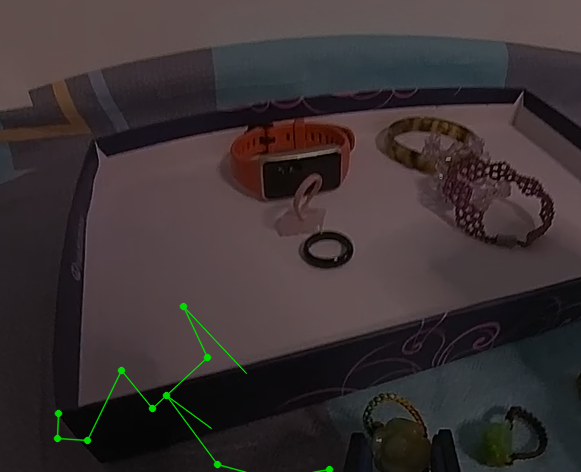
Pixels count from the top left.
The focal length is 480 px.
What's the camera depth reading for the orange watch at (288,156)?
23.5 centimeters or so.
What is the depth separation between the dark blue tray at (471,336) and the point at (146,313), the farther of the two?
The point at (146,313) is 3.5 centimeters farther back.
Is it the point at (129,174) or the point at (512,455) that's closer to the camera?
The point at (512,455) is the nearer one.
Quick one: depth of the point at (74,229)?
20.0 centimeters, roughly.
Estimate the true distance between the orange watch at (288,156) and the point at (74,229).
About 10.7 centimeters, straight-line.
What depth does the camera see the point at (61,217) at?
Estimated at 25.2 centimeters.
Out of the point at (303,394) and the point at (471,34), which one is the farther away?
the point at (471,34)
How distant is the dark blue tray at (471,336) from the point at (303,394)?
Roughly 6.2 centimeters in a straight line.
